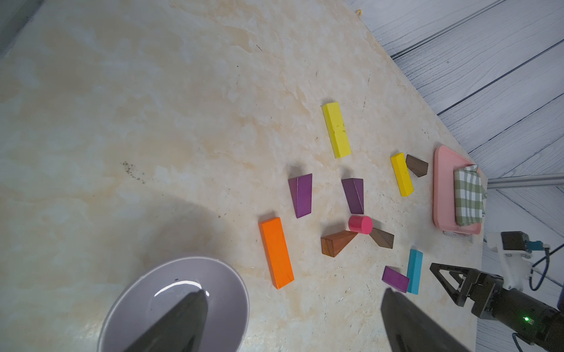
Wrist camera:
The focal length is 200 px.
[request] Asked to hand over the right-hand one of the two as seen in the picture, which would you give, the teal bar at [416, 255] or the orange bar at [271, 226]?
[reply] the teal bar
[request] From the camera's view, is the claim 'the orange bar at [271, 226] is not left of the pink cylinder at [359, 223]' mistaken?
[reply] yes
[request] If one arm comes in from the left edge of the photo and another from the right, which arm is farther from the teal bar at [416, 255], left or right?
[reply] left
